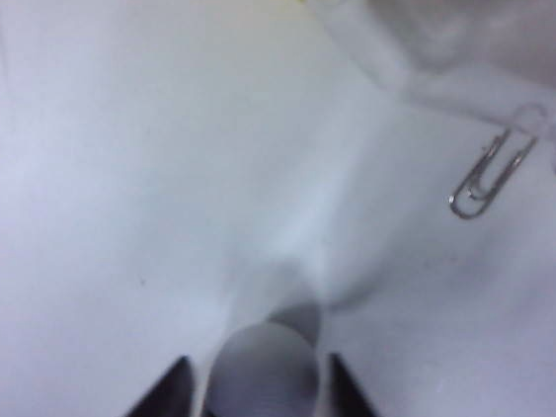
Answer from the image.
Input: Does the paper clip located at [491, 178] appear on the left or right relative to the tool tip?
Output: right
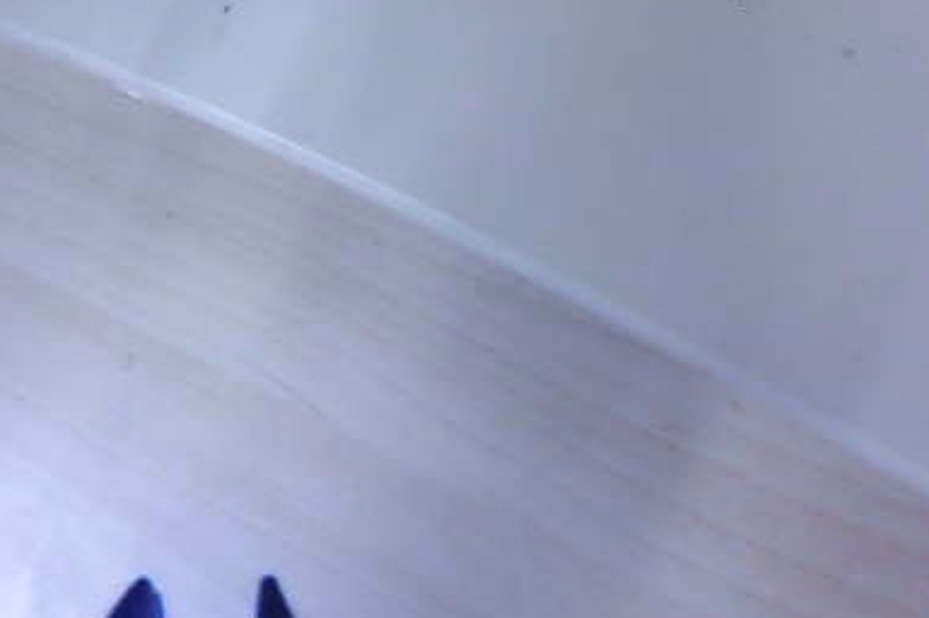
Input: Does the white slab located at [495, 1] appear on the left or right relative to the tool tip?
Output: right
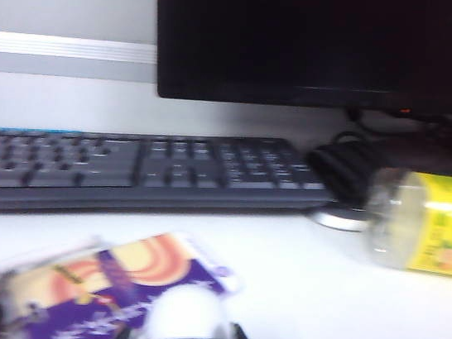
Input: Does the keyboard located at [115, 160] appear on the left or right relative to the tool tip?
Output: left
